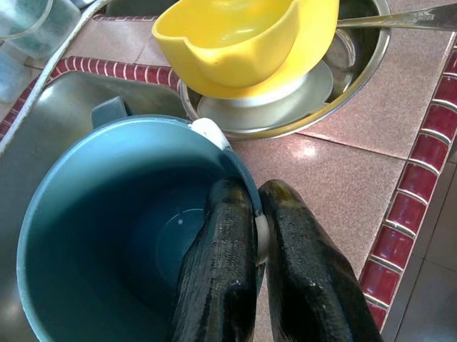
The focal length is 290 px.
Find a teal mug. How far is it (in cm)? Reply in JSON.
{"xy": [121, 261], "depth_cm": 11.4}
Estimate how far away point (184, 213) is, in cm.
12.9
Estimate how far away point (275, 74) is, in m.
0.145
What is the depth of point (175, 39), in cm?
13.9
